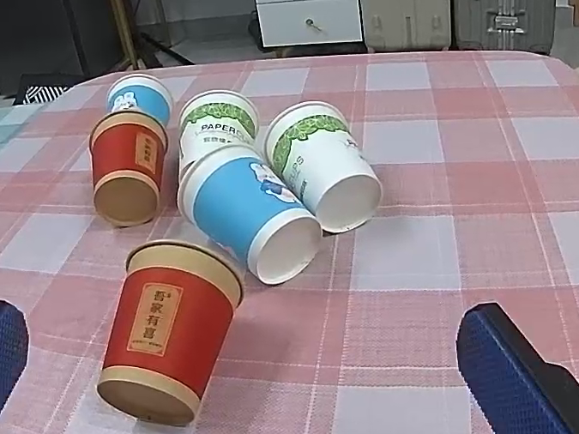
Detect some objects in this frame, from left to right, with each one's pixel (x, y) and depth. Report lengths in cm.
- red paper cup: [128, 149], 43.8 cm
- blue paper cup: [142, 93], 53.1 cm
- red paper cup: [177, 303], 26.6 cm
- green white paper cup: [212, 120], 44.6 cm
- blue paper cup: [231, 194], 35.0 cm
- green white paper cup: [310, 146], 38.3 cm

